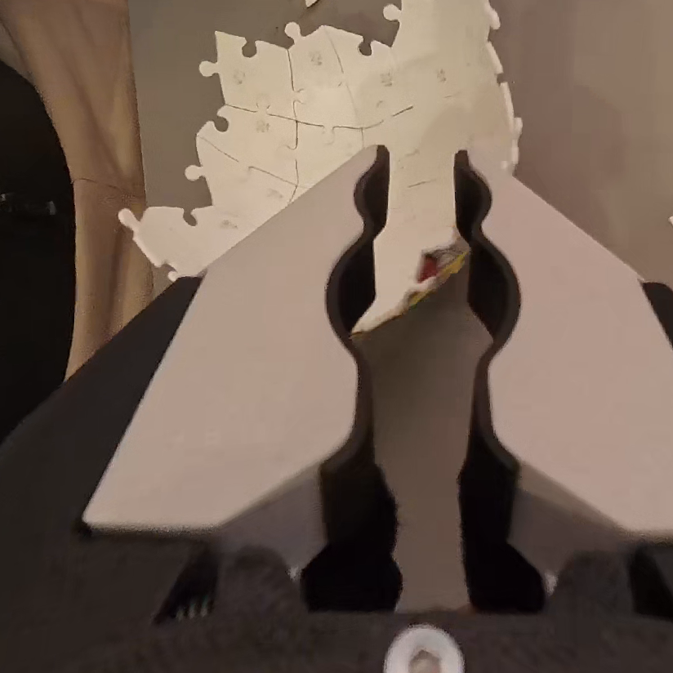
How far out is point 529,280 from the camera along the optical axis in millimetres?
92

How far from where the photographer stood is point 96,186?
35.6 centimetres

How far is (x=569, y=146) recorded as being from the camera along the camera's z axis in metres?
0.210

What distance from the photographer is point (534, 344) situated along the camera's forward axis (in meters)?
0.083

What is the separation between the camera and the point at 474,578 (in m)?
0.200

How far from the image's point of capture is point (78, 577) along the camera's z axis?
0.068 m

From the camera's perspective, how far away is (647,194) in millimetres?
193

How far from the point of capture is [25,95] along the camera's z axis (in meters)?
0.368
